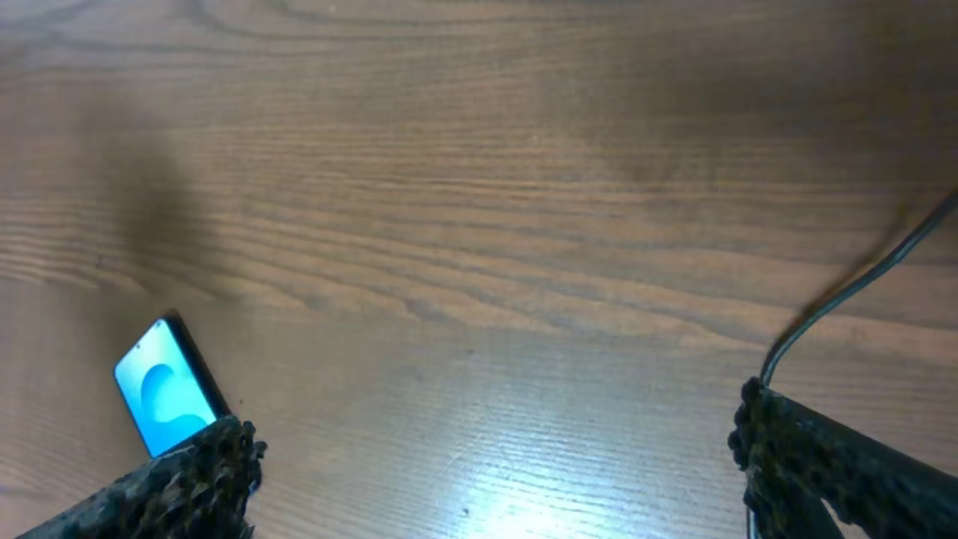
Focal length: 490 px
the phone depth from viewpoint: 37cm
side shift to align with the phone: 24cm left
